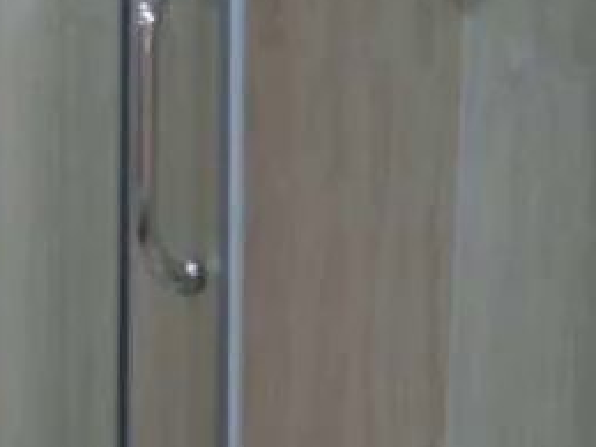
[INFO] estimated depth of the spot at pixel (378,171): 1.23 m.
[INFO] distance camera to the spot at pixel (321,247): 1.16 m.
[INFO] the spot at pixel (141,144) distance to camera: 0.48 m.
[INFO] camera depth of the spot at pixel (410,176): 1.28 m.
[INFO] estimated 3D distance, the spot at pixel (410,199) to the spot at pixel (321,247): 0.20 m.
